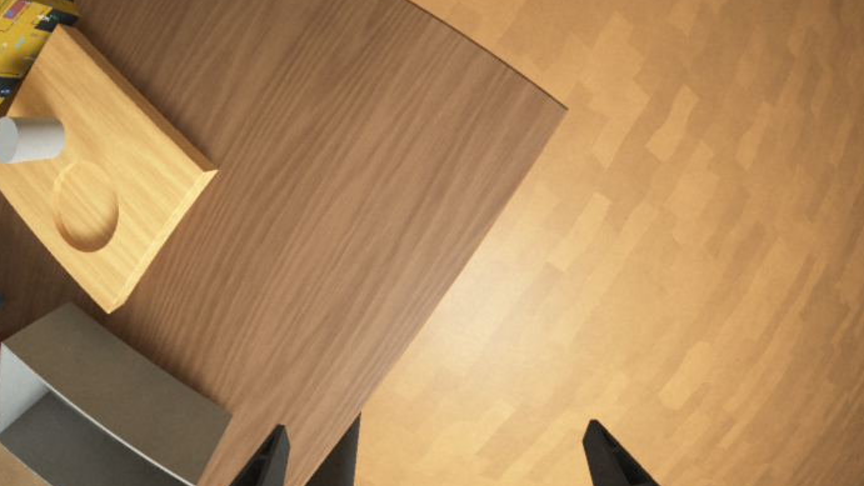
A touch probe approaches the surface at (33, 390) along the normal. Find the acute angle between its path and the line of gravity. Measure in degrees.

90°

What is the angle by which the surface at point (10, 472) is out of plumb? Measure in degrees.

90°

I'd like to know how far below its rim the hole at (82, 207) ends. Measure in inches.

0.3 in

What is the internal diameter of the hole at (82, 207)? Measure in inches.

2.1 in

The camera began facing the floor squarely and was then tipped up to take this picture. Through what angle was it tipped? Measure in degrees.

14°

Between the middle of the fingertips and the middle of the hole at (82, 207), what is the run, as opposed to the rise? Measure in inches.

8.1 in

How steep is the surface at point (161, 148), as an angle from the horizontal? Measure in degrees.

0°

